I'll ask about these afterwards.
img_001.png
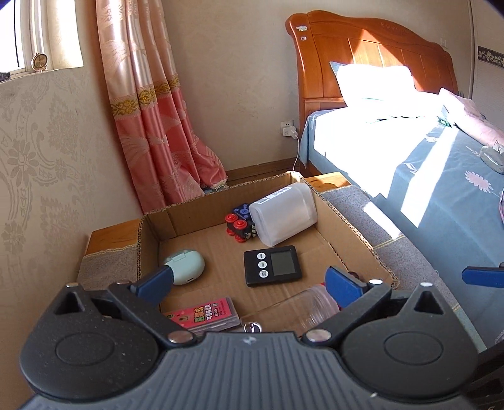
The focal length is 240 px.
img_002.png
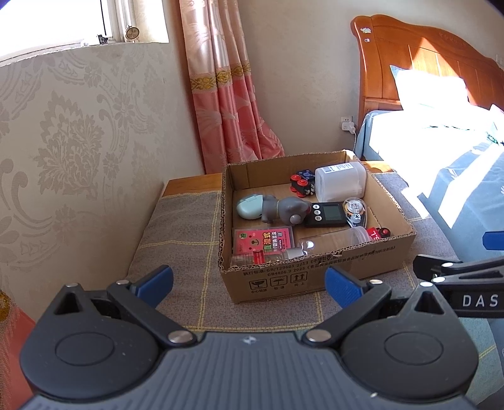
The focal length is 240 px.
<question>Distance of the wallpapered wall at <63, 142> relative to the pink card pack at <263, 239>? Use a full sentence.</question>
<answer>In the real scene, the pink card pack at <263, 239> and the wallpapered wall at <63, 142> are separated by 315 mm, point to point.</answer>
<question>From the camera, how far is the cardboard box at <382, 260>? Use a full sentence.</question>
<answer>From the viewpoint of this photo, the cardboard box at <382, 260> is 268 mm away.</answer>
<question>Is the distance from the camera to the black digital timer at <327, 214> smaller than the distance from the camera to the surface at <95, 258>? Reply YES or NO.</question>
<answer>NO</answer>
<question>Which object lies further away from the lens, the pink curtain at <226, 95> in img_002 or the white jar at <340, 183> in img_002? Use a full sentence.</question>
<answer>Depth comparison of the pink curtain at <226, 95> in img_002 and the white jar at <340, 183> in img_002: the farther is the pink curtain.</answer>
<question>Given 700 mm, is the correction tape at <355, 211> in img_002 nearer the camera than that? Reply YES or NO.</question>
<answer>YES</answer>
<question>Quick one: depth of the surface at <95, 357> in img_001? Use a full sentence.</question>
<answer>Looking through the camera, the surface at <95, 357> in img_001 is about 43 mm away.</answer>
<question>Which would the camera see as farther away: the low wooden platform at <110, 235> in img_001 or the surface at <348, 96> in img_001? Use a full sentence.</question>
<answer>As for the low wooden platform at <110, 235> in img_001 and the surface at <348, 96> in img_001, the farther away is the surface at <348, 96> in img_001.</answer>
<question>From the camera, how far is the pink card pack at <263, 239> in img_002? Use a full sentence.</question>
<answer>Measured from the camera, the pink card pack at <263, 239> in img_002 is 342 mm away.</answer>
